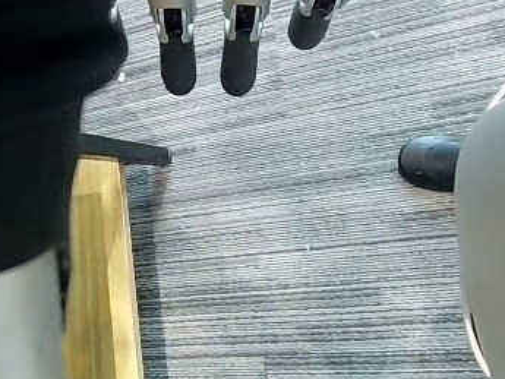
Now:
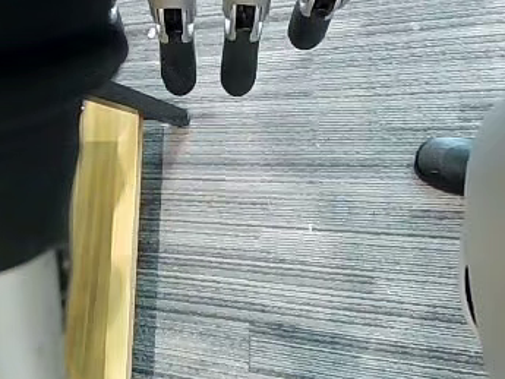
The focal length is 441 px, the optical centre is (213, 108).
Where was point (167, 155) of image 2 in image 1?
[154, 196]
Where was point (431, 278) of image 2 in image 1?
[435, 280]
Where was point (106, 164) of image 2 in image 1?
[92, 216]
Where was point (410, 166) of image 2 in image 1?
[394, 170]
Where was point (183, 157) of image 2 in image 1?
[170, 195]
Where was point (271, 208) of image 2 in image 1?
[266, 233]
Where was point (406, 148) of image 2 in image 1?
[387, 153]
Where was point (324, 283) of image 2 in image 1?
[330, 302]
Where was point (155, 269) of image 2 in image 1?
[159, 316]
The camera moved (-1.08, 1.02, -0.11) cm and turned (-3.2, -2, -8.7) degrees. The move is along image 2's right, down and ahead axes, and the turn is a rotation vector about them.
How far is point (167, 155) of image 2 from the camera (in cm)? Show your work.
In image 1: (154, 196)
Lens distortion: small
With the camera's turn undone = (154, 196) rotated by (3.2, 2, 8.7) degrees = (159, 162)
Parallax in x = 159 - 167 = -8 px, too small to triangulate
Depth ~ 64.0 cm
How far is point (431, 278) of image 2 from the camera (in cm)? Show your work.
In image 1: (435, 280)
Lens distortion: small
With the camera's turn undone = (435, 280) rotated by (3.2, 2, 8.7) degrees = (423, 287)
Parallax in y = 287 - 278 = 9 px, too small to triangulate
Depth ~ 50.1 cm
